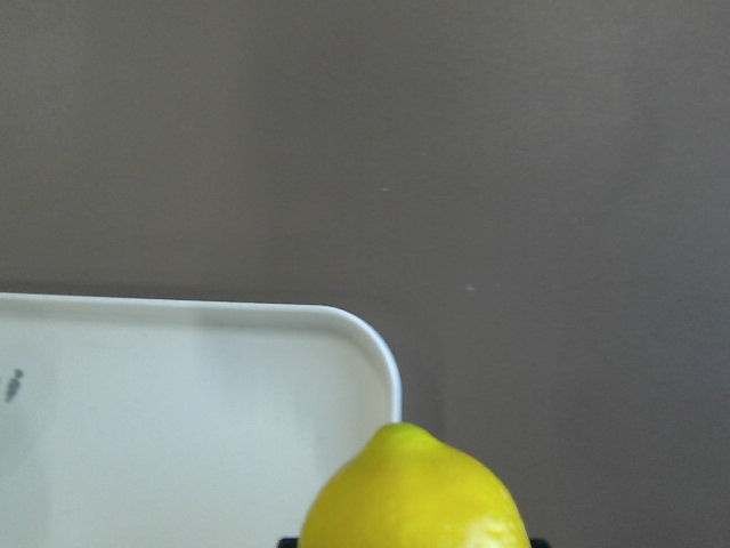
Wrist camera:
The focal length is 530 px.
### Locate the yellow lemon and estimate the distance from the camera (meters). If something is missing from the image, reply can't see it.
(413, 491), 0.123 m

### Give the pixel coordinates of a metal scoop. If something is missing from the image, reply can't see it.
can't see it

